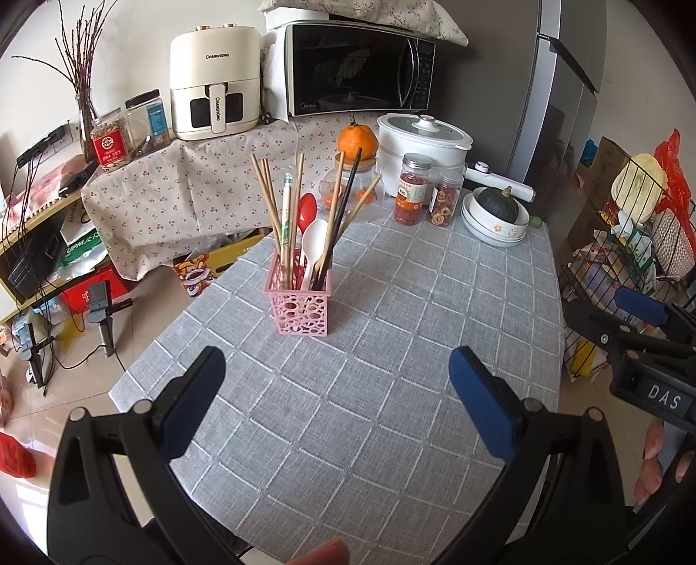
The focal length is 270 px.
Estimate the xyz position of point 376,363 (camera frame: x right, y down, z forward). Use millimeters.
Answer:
(54, 122, 345)

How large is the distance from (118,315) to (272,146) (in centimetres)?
71.4

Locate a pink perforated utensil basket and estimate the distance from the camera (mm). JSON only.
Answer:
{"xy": [299, 309], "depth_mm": 325}

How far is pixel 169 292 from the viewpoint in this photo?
28.72 inches

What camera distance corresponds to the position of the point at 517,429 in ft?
0.182

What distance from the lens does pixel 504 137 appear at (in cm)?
65.3

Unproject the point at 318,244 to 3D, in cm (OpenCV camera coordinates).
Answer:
(-2.1, -3.7, 32.8)

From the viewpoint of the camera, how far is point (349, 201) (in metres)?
0.607

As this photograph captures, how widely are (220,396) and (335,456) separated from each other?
16.3cm

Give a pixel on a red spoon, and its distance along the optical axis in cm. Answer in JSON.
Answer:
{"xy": [306, 209], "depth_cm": 31.9}

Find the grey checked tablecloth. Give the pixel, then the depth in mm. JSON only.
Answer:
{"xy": [392, 348], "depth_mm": 361}

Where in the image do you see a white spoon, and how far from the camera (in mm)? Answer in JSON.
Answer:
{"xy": [314, 244], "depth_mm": 328}

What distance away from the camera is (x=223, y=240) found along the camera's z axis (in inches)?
27.18

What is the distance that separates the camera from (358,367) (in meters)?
0.340

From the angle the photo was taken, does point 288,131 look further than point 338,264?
Yes

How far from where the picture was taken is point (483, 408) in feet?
0.241

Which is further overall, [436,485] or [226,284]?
[226,284]

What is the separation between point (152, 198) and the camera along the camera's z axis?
0.533 metres

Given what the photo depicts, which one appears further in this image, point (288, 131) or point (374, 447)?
point (288, 131)

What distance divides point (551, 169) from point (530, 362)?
36.38 inches

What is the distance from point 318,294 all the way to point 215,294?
0.702 ft
